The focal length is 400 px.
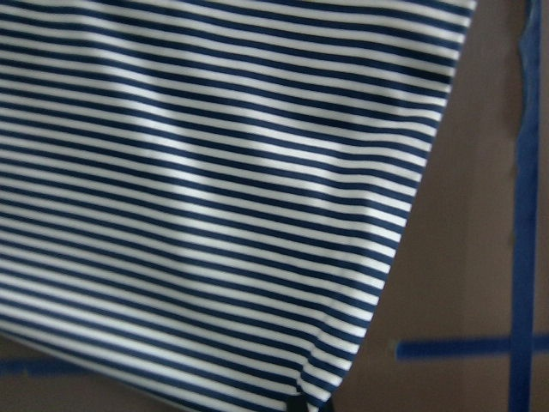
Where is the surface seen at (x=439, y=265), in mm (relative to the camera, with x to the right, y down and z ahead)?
(82, 30, 198)

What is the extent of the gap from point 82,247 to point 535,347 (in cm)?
23.6

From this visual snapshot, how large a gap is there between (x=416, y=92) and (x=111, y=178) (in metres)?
0.159

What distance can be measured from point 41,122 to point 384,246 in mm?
187

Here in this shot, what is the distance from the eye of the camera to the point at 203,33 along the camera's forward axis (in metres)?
0.202

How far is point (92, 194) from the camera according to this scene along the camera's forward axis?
0.670 feet

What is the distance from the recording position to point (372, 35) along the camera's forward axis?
0.196m

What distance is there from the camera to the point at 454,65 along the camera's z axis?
0.191 metres

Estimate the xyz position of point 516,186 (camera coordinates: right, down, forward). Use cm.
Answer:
(12.0, -0.9, 19.7)

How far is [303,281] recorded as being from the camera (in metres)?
0.192

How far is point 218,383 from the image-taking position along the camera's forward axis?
0.191 metres

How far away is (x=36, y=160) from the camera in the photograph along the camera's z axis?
20.8 cm

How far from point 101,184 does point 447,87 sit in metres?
0.179

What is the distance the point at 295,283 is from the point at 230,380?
5.6 centimetres

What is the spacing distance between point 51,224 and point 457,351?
0.219 meters

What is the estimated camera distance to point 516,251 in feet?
0.650

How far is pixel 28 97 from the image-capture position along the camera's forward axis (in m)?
0.209

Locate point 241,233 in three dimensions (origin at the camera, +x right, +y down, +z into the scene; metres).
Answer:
(-0.017, 0.014, 0.197)
